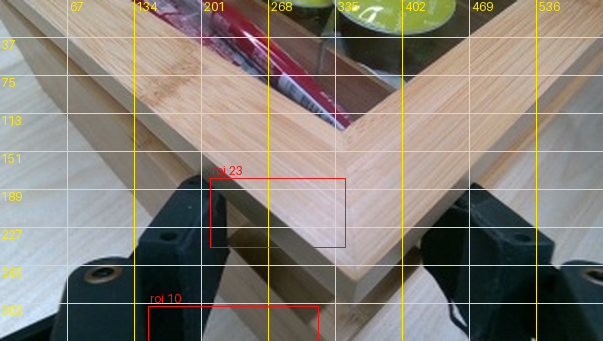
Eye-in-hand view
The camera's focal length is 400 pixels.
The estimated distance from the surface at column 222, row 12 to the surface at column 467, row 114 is 11.8cm.
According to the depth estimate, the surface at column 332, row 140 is 8.7cm from the camera.
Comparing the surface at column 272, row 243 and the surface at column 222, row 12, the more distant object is the surface at column 222, row 12.
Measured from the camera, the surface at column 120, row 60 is 10.5cm away.
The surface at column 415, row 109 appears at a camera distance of 9.1cm.
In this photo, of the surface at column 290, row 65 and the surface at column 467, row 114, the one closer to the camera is the surface at column 467, row 114.
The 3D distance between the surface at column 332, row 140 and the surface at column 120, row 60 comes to 6.2cm.
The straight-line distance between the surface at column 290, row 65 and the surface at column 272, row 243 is 8.5cm.
